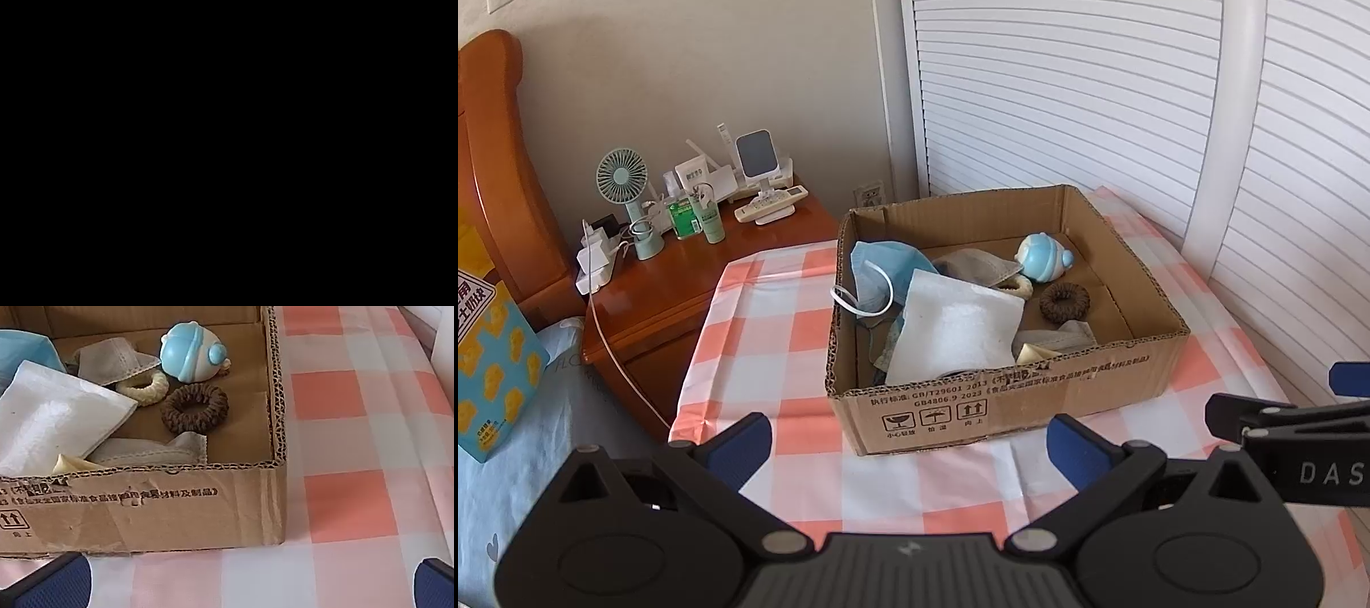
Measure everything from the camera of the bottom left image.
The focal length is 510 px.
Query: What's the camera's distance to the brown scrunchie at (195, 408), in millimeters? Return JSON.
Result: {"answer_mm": 374}
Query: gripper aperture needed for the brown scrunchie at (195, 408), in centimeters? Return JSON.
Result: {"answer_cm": 4.9}
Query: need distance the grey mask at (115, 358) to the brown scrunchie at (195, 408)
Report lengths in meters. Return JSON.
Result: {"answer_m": 0.079}
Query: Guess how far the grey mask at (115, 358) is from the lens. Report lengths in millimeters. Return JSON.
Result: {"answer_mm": 388}
